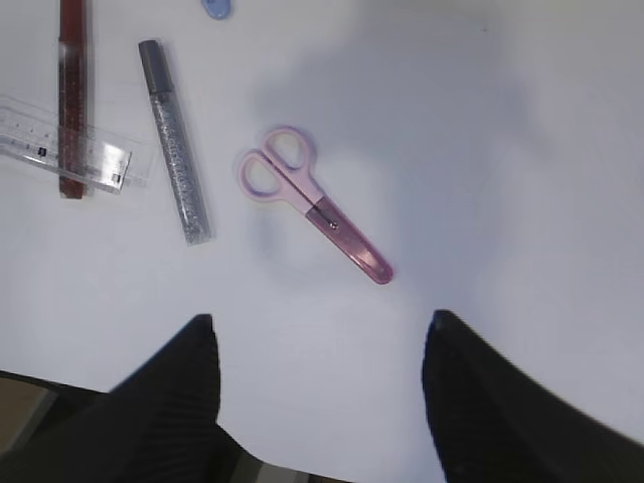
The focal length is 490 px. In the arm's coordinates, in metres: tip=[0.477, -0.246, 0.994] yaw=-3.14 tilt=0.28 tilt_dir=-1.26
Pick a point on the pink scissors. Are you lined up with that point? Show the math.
Pink scissors: pixel (313, 203)
Going straight down, the gripper lands at: (339, 212)
Error right in the image ~ -0.017 m
Error up in the image ~ 0.006 m
Image right, in the arm's axes = (cos(yaw), sin(yaw)) = (cos(-3.14), sin(-3.14)) = (-1.000, -0.002)
Image up, in the arm's axes = (-sin(yaw), cos(yaw)) = (0.002, -1.000)
Move = error right * image right + error up * image up = -0.017 * (-1.000, -0.002) + 0.006 * (0.002, -1.000) = (0.017, -0.006) m
Goal = tip + move = (0.477, -0.246) + (0.017, -0.006) = (0.494, -0.252) m
Distance to move = sqrt(0.017**2 + (-0.006)**2) = 0.018 m
Lined up (within 0.02 m)? 0.018 < 0.02, so yes
